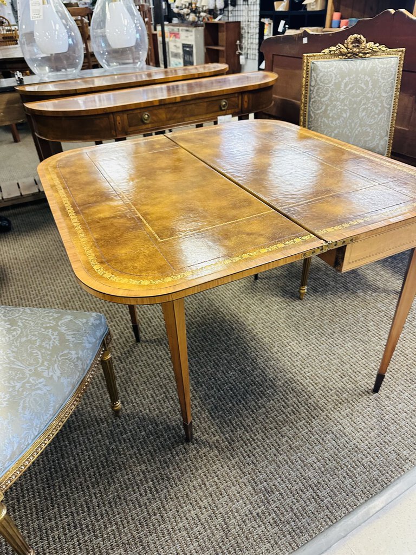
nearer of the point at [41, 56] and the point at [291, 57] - The point at [41, 56].
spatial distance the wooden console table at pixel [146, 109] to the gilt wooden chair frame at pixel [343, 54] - 3.0 feet.
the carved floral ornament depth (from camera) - 7.6 feet.
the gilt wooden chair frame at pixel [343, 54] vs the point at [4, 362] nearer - The point at [4, 362].
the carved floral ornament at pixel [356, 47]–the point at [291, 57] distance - 2.9 feet.
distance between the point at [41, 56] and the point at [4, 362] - 5.7 feet.
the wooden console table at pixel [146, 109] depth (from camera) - 8.1 feet.
